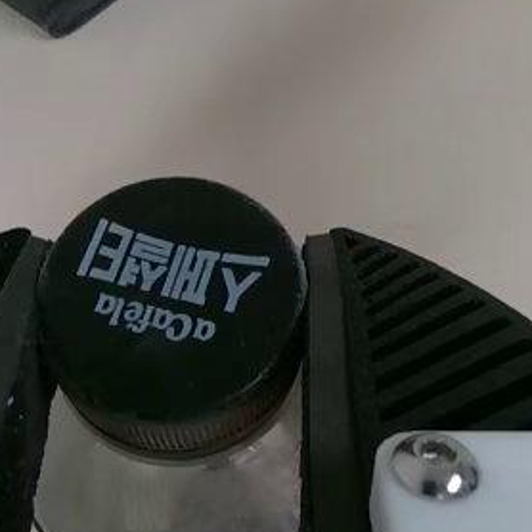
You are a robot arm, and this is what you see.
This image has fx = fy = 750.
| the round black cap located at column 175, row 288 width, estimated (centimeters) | 3.7 |
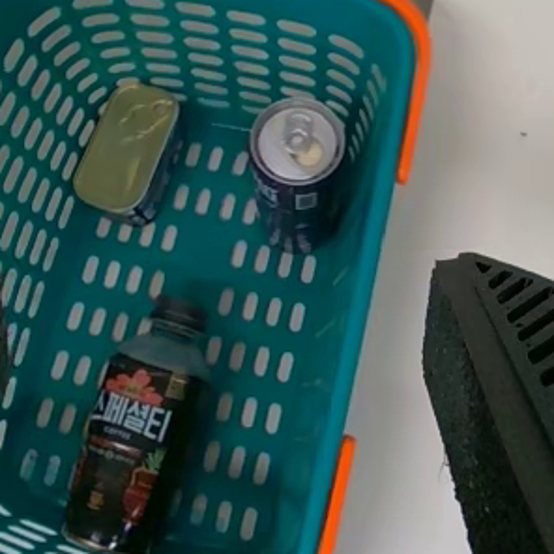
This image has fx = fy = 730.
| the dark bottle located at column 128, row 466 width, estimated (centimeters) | 6.4 |
